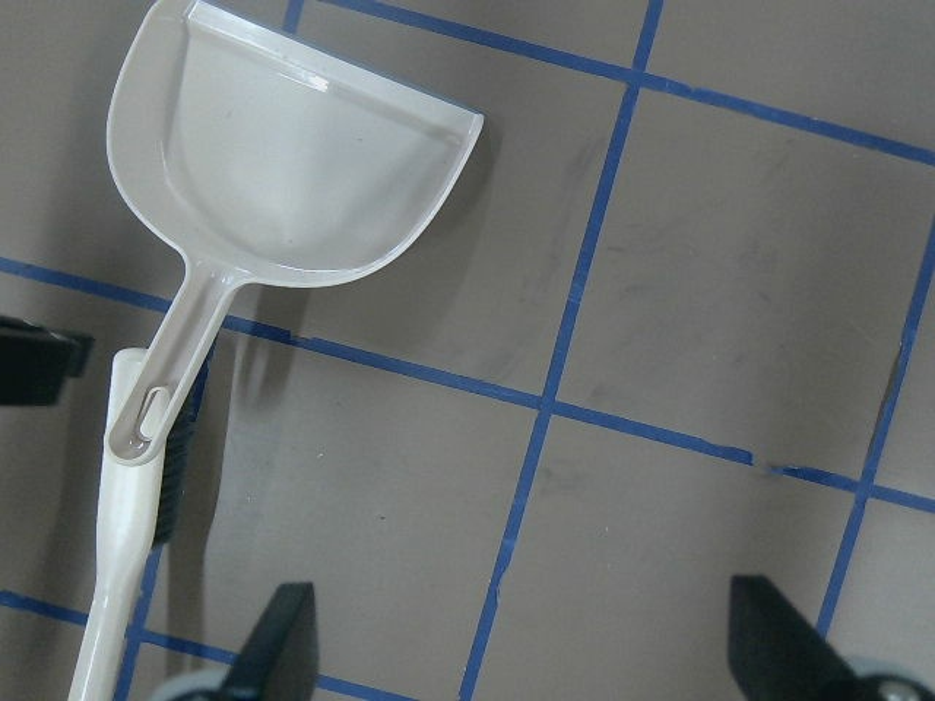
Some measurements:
by how far is the dustpan at pixel x=287, y=167 above or below the gripper axis in the wrist cam image
Answer:
0.16 m up
Which direction and how far sideways to align the fingertips with the dustpan at pixel x=287, y=167?
Answer:
0.14 m to the left
How much distance separates the camera from the dustpan at pixel x=287, y=167?
Answer:
approximately 0.47 m
